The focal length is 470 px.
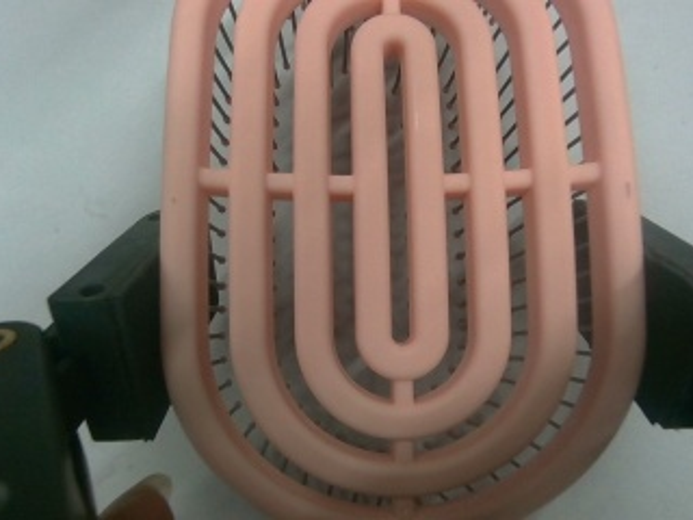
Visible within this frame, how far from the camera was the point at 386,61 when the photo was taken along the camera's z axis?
78 mm

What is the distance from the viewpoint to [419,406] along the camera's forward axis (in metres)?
0.069

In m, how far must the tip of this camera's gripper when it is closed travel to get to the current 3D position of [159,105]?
0.064

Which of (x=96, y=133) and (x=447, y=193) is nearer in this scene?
(x=447, y=193)

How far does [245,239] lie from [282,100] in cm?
4.8

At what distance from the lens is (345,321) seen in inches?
3.85

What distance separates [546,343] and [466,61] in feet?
0.146

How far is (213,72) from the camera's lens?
0.073m

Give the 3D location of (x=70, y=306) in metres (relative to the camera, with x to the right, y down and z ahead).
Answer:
(-0.037, 0.006, 0.064)

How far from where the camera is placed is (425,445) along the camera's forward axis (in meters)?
0.074

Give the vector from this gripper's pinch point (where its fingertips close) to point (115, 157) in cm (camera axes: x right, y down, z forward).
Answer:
(-6.4, -2.0, 0.6)

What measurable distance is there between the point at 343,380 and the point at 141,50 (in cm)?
9.8

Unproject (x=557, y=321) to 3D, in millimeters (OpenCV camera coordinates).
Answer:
(31, 9, 67)

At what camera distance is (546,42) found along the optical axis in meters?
0.070

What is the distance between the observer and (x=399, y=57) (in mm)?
75

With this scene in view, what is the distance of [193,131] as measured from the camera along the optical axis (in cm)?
6.9

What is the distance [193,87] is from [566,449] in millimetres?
77

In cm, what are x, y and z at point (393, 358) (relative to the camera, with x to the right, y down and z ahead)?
(0.7, 1.4, 6.9)

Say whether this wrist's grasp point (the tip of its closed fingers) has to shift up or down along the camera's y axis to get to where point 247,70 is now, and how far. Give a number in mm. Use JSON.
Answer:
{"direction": "up", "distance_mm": 24}

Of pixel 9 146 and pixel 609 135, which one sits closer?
pixel 609 135

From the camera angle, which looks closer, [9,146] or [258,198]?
[258,198]

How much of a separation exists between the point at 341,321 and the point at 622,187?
2.24 inches

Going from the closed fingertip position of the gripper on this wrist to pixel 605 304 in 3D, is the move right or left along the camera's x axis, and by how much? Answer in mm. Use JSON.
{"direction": "right", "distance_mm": 29}

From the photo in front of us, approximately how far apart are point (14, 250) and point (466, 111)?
4.19 inches

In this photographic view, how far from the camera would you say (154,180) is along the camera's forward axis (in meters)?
0.113
